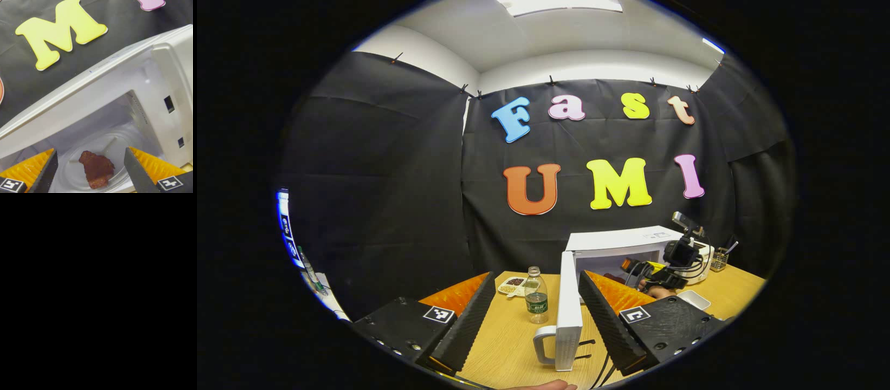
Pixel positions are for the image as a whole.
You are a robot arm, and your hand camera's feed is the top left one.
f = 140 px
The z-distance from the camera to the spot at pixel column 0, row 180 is 60 millimeters.
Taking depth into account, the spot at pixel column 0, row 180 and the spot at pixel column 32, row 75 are 523 millimeters apart.
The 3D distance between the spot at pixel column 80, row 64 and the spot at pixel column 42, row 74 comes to 165 millimeters.
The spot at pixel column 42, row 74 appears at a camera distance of 520 millimeters.
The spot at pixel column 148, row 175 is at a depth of 86 millimeters.
